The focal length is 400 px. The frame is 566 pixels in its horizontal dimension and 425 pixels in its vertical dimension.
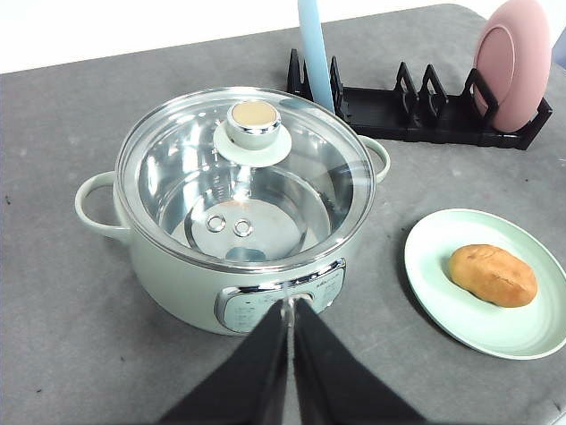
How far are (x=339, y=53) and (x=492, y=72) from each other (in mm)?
309

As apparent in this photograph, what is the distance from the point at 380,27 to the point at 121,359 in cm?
85.9

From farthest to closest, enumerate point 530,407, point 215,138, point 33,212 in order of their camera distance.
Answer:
point 33,212 → point 530,407 → point 215,138

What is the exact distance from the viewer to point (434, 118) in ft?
2.160

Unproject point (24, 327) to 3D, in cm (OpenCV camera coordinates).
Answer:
(-25.6, 11.4, 41.2)

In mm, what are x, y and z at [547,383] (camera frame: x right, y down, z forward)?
(279, 180, 420)

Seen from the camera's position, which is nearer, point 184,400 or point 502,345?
point 184,400

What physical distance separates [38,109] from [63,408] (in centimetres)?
45.5

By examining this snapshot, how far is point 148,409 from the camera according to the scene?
37.4cm

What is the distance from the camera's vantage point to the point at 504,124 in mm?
633

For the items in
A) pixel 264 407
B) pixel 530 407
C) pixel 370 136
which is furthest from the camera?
pixel 370 136

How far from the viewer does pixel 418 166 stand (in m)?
0.628

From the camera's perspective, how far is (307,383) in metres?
0.091

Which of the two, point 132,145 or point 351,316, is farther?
point 351,316

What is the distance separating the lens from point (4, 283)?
0.442 metres

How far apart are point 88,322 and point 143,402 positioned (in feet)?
0.339

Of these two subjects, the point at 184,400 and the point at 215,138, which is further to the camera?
the point at 215,138

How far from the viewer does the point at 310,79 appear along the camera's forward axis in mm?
565

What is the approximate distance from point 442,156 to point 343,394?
0.635 meters

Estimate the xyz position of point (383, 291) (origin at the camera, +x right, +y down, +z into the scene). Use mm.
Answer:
(118, 93, 477)

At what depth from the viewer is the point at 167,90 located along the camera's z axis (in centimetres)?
68.9

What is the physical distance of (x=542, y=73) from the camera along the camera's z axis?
1.781ft

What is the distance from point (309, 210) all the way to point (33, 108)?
18.05 inches
